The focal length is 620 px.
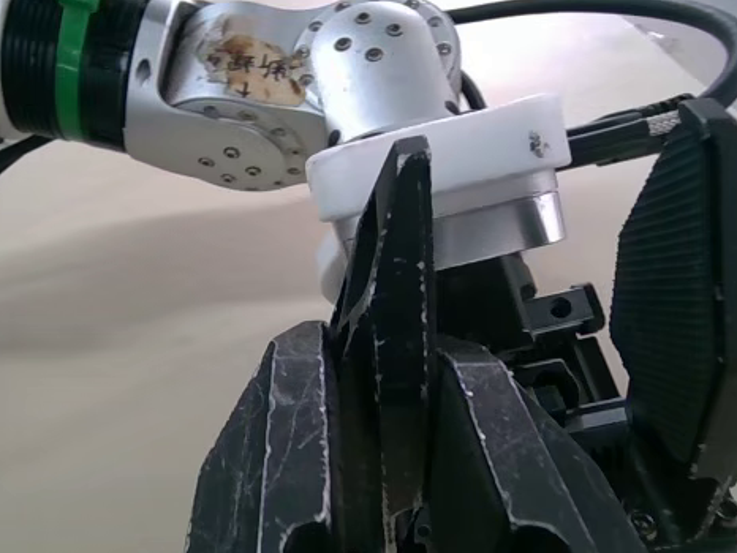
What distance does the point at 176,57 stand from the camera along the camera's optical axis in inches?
7.96

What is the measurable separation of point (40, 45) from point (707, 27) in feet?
0.630

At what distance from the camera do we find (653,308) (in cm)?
10.3

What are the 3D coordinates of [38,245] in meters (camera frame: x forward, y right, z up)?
(0.263, -0.146, 0.014)

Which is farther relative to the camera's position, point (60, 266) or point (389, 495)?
point (60, 266)

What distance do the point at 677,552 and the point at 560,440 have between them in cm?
5.8

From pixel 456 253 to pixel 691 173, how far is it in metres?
0.042

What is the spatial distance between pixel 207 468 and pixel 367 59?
0.145 metres

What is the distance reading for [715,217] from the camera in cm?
8.5

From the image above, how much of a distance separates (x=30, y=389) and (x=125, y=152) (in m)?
0.090

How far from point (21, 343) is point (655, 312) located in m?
0.215

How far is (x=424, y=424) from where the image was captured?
77 mm

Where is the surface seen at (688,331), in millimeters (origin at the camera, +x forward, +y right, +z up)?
(91, 46, -8)

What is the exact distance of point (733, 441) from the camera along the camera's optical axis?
0.304ft

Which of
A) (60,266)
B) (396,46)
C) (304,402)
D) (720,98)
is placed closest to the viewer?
(304,402)

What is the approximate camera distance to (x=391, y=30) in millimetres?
183

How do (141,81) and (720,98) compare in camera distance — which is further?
(141,81)

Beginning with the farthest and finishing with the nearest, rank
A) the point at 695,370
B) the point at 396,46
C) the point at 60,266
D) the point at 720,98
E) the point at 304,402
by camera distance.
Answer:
the point at 60,266
the point at 396,46
the point at 720,98
the point at 695,370
the point at 304,402

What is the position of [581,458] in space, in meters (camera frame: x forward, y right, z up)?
(0.067, 0.022, -0.019)

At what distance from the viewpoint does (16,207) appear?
0.283 metres

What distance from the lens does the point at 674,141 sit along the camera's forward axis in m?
0.096

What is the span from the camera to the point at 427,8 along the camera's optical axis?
19.5 centimetres

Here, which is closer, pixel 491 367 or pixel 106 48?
pixel 491 367
